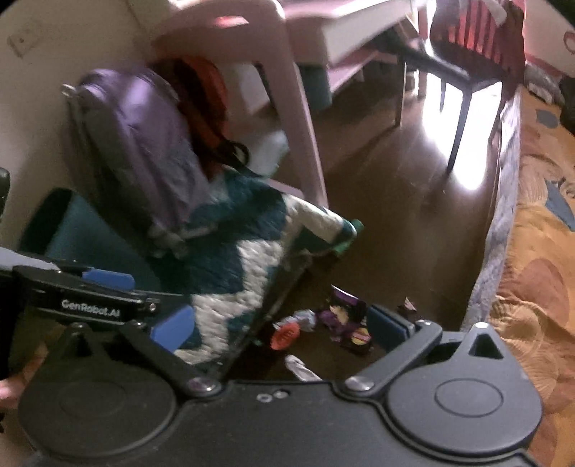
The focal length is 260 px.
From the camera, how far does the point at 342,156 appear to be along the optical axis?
1.11m

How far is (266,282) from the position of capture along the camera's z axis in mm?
604

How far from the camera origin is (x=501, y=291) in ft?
1.17

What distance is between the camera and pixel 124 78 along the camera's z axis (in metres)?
0.36

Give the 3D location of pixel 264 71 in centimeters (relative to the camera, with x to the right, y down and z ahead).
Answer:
(-3.1, -31.5, 40.9)

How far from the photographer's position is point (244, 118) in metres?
0.90

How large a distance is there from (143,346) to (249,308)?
0.53 meters

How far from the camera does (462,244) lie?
789 millimetres

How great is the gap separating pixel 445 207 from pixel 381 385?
3.384ft

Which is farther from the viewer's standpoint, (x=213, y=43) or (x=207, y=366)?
(x=207, y=366)

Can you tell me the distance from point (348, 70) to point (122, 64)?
0.97 metres

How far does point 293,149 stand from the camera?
1.853 feet

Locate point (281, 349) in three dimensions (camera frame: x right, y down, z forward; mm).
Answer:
(-2, 316, 779)

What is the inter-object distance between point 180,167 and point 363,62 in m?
1.13

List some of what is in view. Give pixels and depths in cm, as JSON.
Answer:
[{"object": "chair", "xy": [463, 68], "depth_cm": 65.8}]

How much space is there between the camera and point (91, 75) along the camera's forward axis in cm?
35.0

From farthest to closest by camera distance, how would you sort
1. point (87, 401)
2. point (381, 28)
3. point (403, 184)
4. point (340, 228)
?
point (403, 184), point (340, 228), point (381, 28), point (87, 401)
